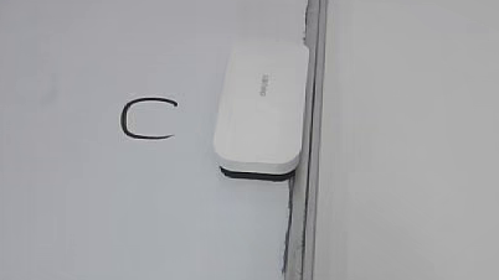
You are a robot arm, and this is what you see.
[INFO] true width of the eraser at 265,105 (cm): 6.1
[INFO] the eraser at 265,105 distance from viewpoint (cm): 43.5
